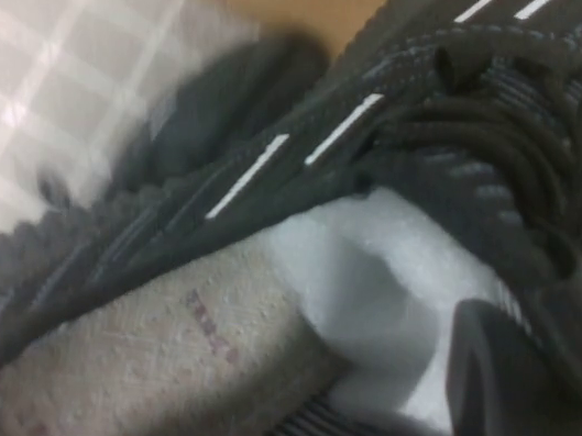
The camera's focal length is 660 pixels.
the spot at pixel (101, 135) camera distance ... 0.348 m
estimated depth of the spot at pixel (75, 189) ... 0.342 m
the spot at pixel (91, 159) depth from viewpoint ... 0.346 m
the spot at pixel (75, 189) ↔ the spot at pixel (88, 170) distance ... 0.012 m
viewer distance to the spot at pixel (88, 170) ... 0.344 m
the spot at pixel (497, 325)-the spot at pixel (206, 7) closer to camera ... the spot at pixel (497, 325)
